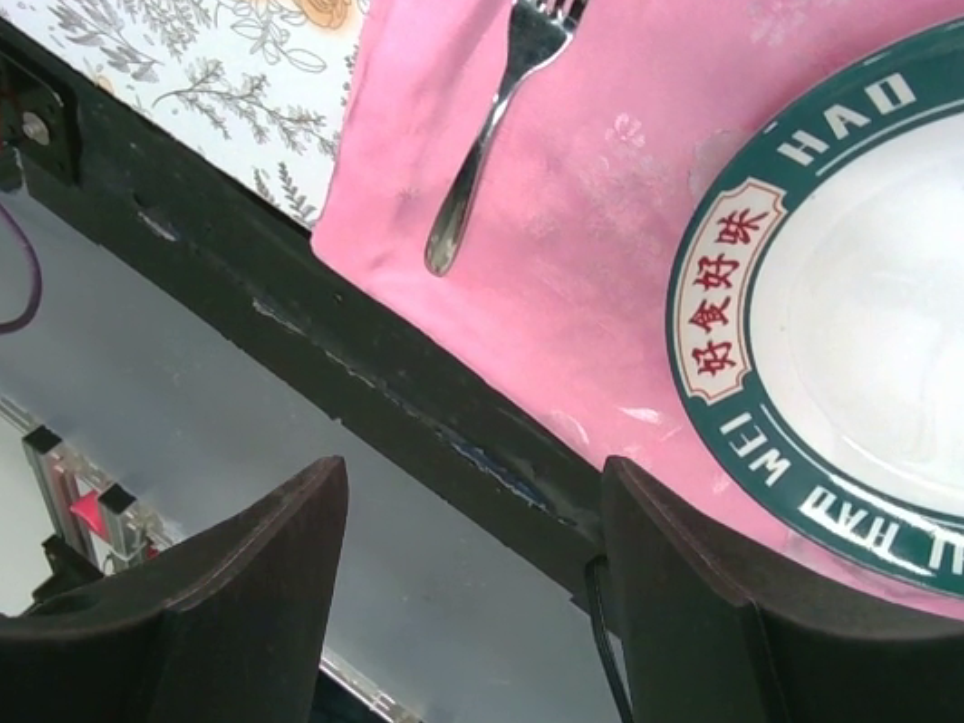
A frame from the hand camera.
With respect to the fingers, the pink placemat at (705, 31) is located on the right.
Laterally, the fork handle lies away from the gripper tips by 0.4 inches to the left.
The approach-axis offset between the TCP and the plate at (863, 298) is 3.3 inches.
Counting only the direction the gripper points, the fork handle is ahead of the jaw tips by 6.3 inches.
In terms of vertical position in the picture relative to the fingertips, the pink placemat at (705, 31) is further up.
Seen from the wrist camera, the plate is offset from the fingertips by 4.9 inches to the right.
